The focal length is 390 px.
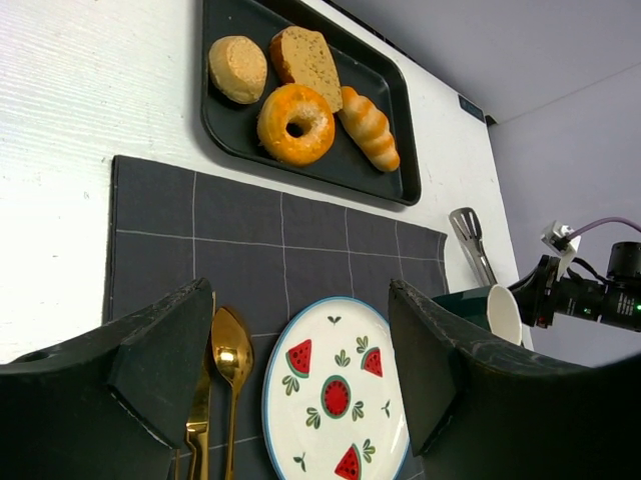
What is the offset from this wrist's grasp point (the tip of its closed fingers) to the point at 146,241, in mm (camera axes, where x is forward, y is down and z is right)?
(167, -19, -129)

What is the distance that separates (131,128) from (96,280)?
0.439ft

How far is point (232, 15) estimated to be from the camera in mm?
439

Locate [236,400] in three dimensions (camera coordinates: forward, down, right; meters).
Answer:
(0.327, 0.131, -0.063)

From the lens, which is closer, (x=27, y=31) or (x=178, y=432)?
(x=178, y=432)

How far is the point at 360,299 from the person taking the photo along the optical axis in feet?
1.523

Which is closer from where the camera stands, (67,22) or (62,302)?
(62,302)

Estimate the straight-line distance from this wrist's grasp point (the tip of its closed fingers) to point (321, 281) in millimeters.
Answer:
283

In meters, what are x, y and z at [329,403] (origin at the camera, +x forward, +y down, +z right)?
(0.393, 0.160, 0.016)

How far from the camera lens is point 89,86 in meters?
0.318

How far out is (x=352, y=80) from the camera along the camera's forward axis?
56.4cm

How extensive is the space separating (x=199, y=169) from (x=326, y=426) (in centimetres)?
27.6

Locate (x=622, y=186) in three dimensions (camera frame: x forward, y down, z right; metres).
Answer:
(0.726, -0.107, 0.578)

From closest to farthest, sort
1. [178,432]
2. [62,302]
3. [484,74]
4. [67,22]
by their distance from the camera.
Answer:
[178,432], [62,302], [67,22], [484,74]

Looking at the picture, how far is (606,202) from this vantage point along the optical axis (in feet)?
2.436

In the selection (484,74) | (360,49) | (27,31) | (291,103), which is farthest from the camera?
(484,74)

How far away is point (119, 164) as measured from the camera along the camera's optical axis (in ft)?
1.035

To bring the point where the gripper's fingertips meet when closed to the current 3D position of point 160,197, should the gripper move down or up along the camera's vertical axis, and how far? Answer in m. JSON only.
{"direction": "up", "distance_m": 0.056}

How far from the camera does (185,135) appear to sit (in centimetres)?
36.6

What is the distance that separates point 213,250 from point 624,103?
0.824 meters

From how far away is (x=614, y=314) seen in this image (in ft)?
1.757

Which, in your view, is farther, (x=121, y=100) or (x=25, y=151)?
(x=121, y=100)

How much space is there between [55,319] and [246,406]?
165 millimetres

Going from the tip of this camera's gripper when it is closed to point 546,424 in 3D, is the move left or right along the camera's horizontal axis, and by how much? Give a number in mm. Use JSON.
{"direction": "right", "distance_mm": 37}

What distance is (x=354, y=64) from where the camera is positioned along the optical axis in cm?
57.6

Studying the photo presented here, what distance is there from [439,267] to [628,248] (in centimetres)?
26.3

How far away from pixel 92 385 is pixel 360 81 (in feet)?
1.907
